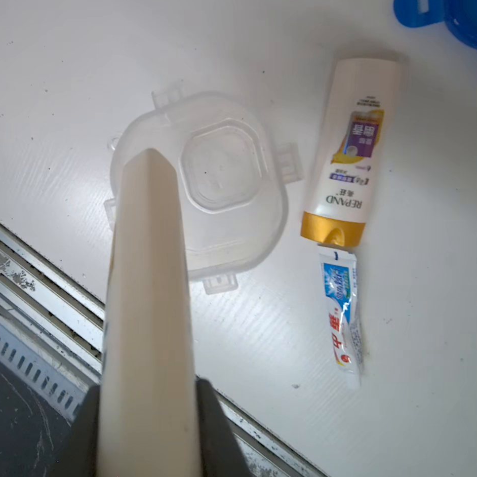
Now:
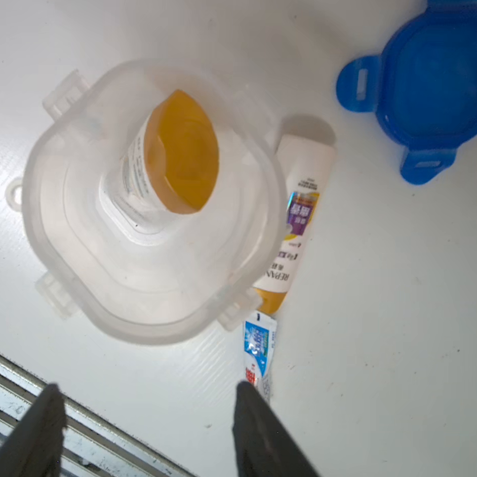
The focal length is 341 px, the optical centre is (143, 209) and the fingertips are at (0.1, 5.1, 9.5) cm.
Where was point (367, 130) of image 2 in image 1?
[439, 43]
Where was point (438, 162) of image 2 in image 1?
out of view
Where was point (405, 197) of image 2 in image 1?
out of view
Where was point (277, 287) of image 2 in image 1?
[350, 215]
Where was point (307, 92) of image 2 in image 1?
[362, 22]
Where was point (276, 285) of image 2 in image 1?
[349, 214]
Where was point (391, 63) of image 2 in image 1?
out of view
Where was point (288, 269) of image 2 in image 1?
[361, 196]
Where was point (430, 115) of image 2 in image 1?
out of view
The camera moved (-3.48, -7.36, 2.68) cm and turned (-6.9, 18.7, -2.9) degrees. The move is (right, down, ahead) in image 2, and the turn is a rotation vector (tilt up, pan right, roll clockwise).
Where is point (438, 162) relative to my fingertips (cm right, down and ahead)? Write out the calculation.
Match in image 1: out of view, so can't triangulate
Depth ~ 24.3 cm
Right of the camera ~ 21.1 cm
Down from the camera ~ -3.1 cm
From the fingertips = (right, down, depth) - fingertips = (21.1, -3.1, 24.3) - (0.1, 5.1, 9.5) = (21.0, -8.2, 14.8) cm
Between the fingers? no
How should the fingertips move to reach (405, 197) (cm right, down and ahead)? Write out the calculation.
Match in image 1: out of view, so can't triangulate
Depth ~ 25.7 cm
Right of the camera = (x - centre x) * depth / focal length = (405 - 143) * 25.7 / 341 = 19.7 cm
Down from the camera = (y - centre y) * depth / focal length = (197 - 209) * 25.7 / 341 = -0.9 cm
From the fingertips = (right, down, depth) - fingertips = (19.7, -0.9, 25.7) - (0.1, 5.1, 9.5) = (19.6, -6.0, 16.2) cm
Between the fingers? no
